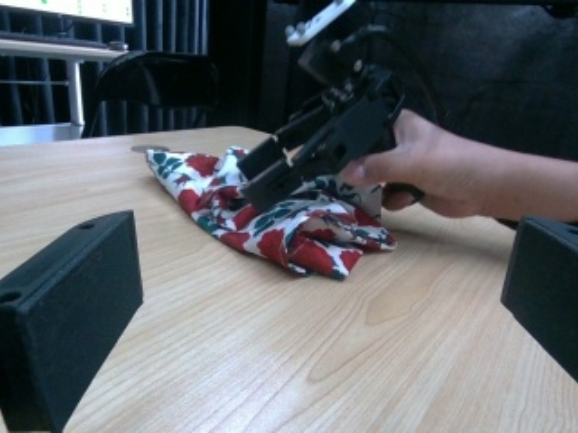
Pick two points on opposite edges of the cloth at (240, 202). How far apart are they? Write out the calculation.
Real size ~ 22.1 cm
Endpoints: (157, 179), (394, 246)
Size in the image = sqrt((394 - 157)**2 + (246 - 179)**2) = 246 px
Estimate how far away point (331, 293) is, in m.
0.247
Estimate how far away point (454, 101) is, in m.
1.194
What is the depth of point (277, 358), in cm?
18.9
